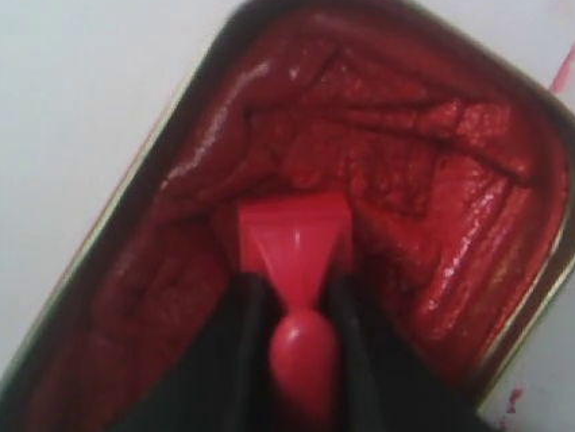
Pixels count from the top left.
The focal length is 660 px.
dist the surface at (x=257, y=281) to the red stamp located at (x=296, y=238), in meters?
0.010 meters
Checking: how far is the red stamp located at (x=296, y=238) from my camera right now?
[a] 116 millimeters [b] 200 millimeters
a
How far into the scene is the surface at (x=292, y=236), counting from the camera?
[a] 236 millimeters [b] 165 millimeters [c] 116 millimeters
c
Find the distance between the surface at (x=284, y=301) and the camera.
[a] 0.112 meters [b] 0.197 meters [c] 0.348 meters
a
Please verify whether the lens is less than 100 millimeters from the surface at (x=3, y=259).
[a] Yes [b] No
b
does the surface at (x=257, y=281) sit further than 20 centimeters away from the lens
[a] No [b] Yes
a
